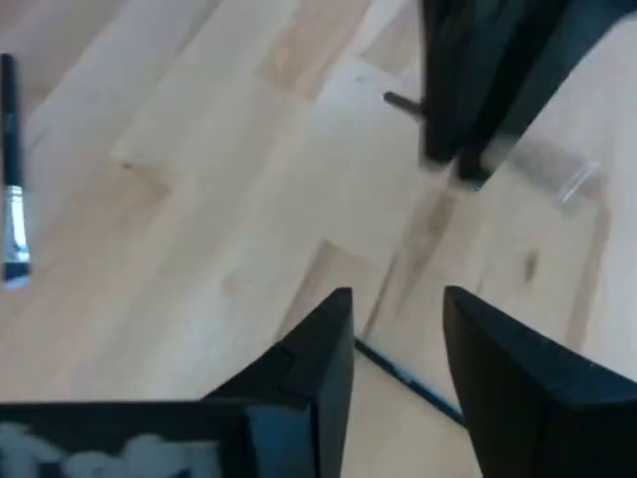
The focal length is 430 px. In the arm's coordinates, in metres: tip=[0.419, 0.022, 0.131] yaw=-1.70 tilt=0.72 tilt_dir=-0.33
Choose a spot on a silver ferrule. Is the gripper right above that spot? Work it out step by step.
Silver ferrule: at (15, 214)
Going straight down, the gripper lands at: (340, 351)
Error right in the image ≈ -0.173 m
Error up in the image ≈ 0.063 m
Image right, in the arm's axes = (cos(yaw), sin(yaw)) = (cos(-1.70), sin(-1.70)) = (-0.129, -0.992)
Image up, in the arm's axes = (-sin(yaw), cos(yaw)) = (0.992, -0.129)
Move = error right * image right + error up * image up = -0.173 * (-0.129, -0.992) + 0.063 * (0.992, -0.129) = (0.085, 0.163) m
Target = tip + move = (0.419, 0.022) + (0.085, 0.163) = (0.504, 0.185) m
Length of the move = sqrt(0.085^2 + 0.163^2) = 0.184 m
Lined up (within 0.02 m)? 0.184 >= 0.02, so no
